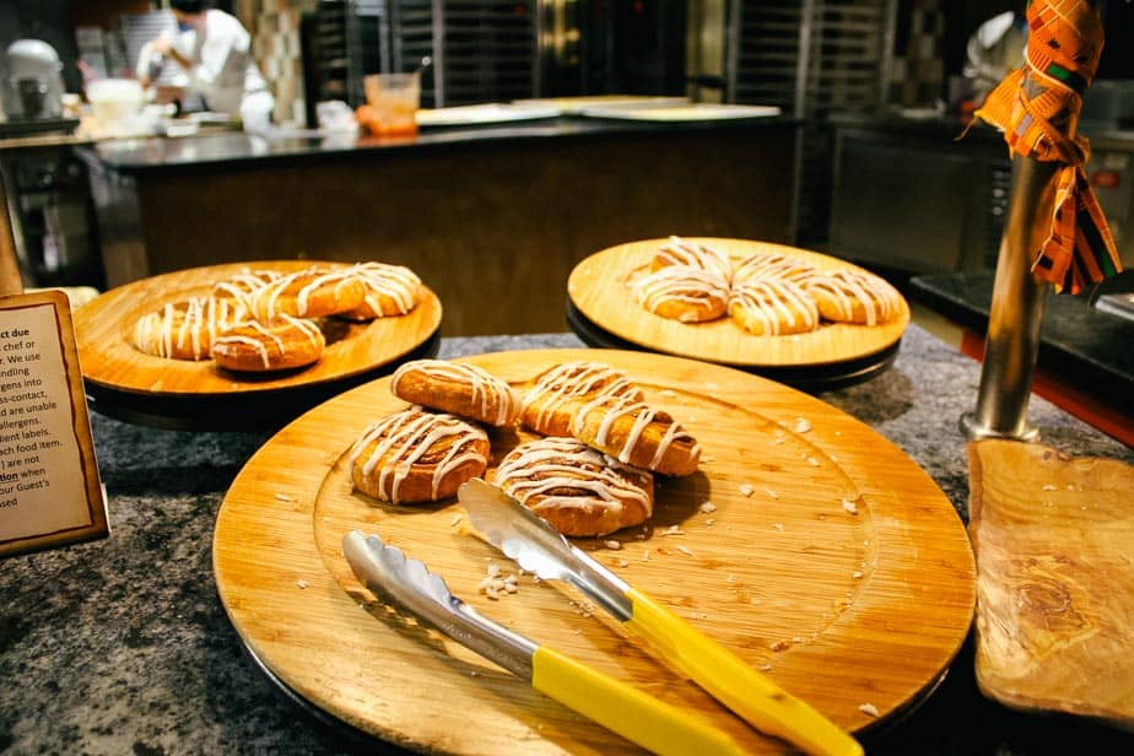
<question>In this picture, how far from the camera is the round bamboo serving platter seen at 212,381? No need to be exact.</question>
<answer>35 inches</answer>
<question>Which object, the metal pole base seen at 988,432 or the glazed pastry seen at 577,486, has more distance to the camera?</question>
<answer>the metal pole base</answer>
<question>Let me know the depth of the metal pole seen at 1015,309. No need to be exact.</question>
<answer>34 inches</answer>
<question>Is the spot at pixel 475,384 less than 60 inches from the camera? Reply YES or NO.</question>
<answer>YES</answer>
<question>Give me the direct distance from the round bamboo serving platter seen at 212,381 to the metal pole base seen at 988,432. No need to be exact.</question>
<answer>22 inches</answer>
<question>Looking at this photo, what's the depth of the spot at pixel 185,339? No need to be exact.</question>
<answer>37 inches</answer>
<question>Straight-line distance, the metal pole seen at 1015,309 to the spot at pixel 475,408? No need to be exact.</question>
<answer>15 inches</answer>
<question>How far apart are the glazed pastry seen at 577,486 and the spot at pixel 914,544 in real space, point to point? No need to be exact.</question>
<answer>8 inches</answer>
